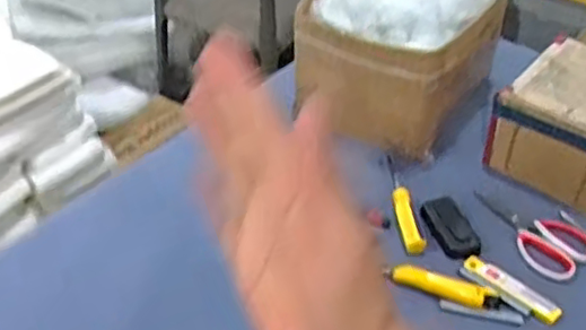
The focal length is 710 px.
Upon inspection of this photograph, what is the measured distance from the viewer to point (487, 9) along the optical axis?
110.5 cm

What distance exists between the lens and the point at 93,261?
3.259ft

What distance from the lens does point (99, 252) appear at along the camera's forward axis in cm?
100.4

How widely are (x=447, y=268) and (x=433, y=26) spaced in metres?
0.369

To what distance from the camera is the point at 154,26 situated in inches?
92.42

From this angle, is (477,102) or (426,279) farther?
(477,102)

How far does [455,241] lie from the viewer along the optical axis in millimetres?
972

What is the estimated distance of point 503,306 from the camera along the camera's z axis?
0.887 metres

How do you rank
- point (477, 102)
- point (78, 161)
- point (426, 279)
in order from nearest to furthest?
point (426, 279), point (477, 102), point (78, 161)

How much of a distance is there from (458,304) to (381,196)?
0.221 m

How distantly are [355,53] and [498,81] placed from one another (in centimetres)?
42.4

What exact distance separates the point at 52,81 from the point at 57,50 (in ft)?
3.190

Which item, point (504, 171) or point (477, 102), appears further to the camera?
point (477, 102)

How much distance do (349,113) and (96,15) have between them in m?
1.535

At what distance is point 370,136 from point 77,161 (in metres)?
0.826

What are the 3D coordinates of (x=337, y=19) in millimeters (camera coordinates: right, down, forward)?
(68, -222, 1107)

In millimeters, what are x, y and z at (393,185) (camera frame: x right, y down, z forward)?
(150, 32, 1059)

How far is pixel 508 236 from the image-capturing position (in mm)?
989

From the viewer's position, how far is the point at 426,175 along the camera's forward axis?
108.2 centimetres

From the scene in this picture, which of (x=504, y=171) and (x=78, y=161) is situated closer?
(x=504, y=171)

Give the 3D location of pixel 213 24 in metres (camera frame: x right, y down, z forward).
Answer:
(-0.261, -0.461, 2.378)

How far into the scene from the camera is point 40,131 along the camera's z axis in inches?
60.94

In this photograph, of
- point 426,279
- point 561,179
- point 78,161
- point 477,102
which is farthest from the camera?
point 78,161
